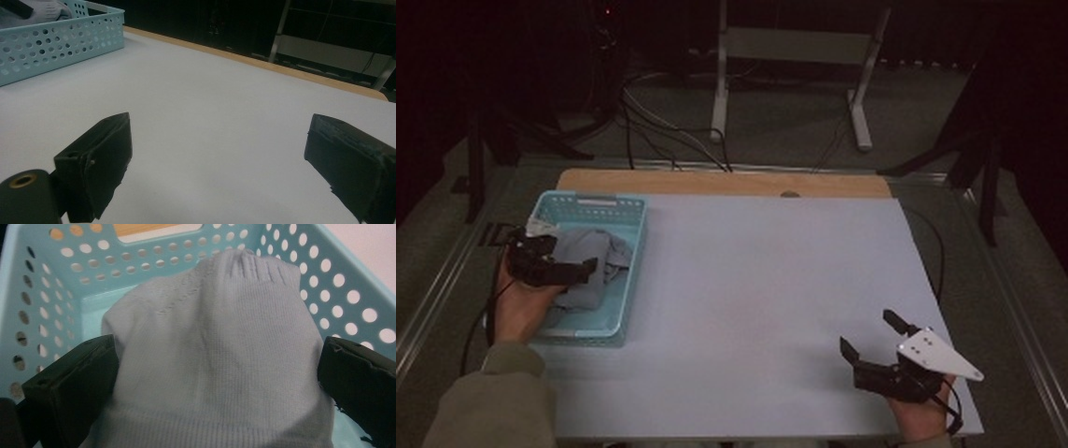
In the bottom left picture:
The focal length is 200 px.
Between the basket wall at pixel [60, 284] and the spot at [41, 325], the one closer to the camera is the spot at [41, 325].
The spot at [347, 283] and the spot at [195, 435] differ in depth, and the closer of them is the spot at [195, 435].
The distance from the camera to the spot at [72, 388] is 0.060 meters.
